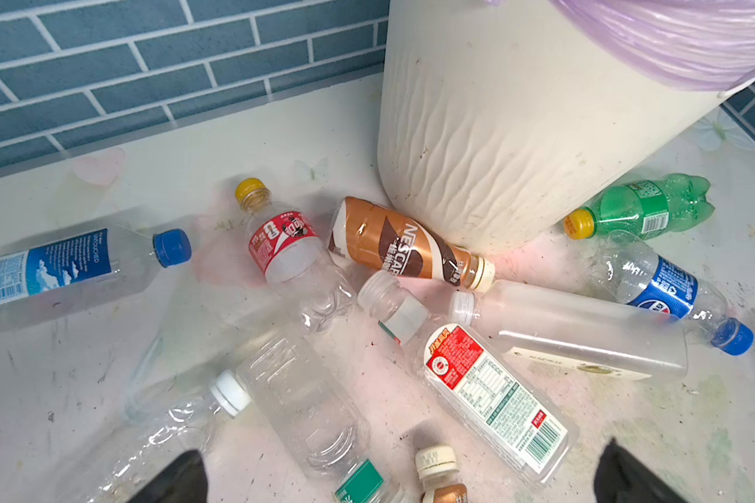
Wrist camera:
(1) After a horizontal mirror of the image, is the white cap at (231,395) found to the left or right of the green bottle at (648,208)? Format: JSON
Solution: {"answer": "right"}
(2) To bring the white cap at (231,395) and the gripper together by moving only the gripper, which way should it go in the camera view: left or right? Format: JSON
Solution: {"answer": "left"}
(3) Sliding the green bottle at (648,208) straight sideways out of the frame, which way is the longer trip, right or left? Format: JSON
Solution: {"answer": "left"}
